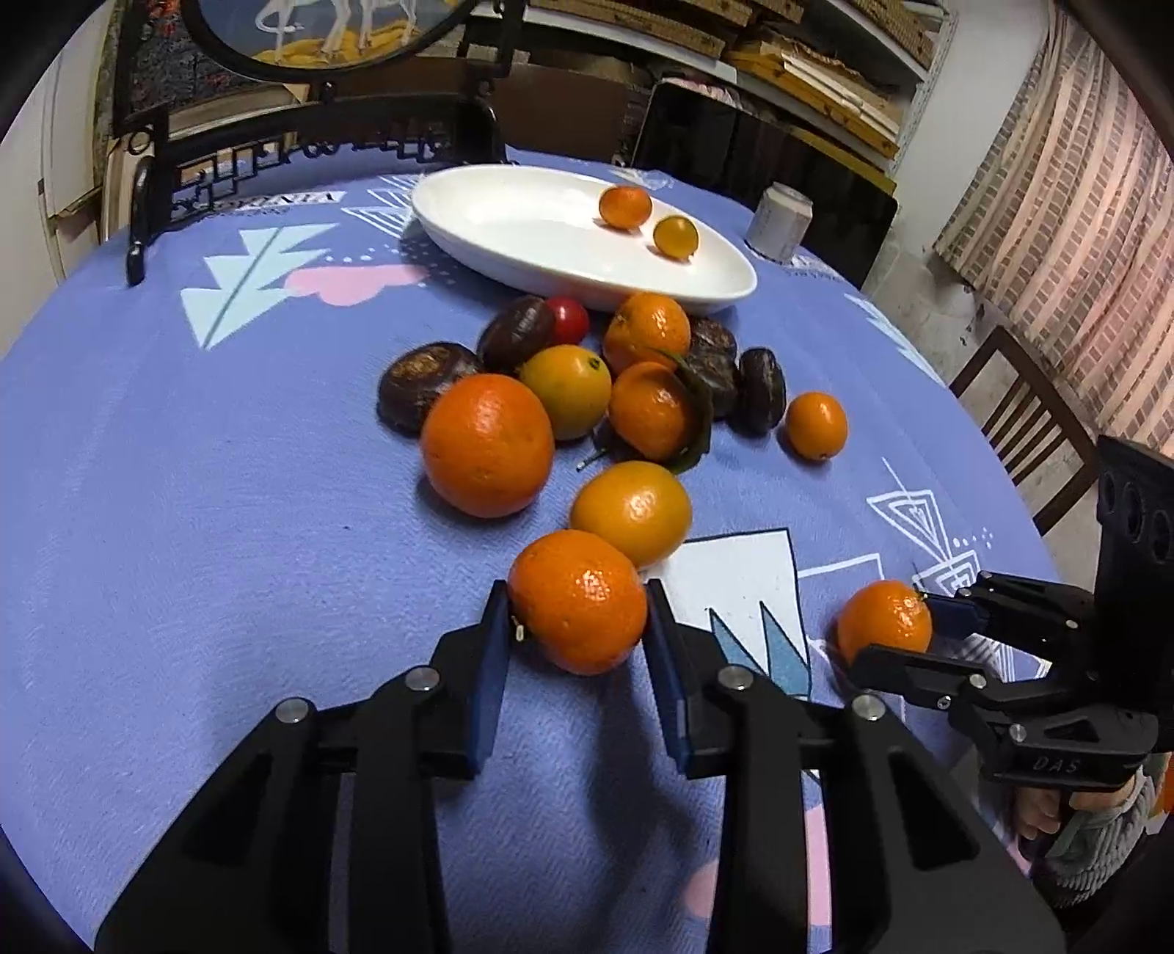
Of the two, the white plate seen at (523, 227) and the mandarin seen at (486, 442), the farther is the white plate.
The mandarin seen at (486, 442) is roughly 0.04 m across.
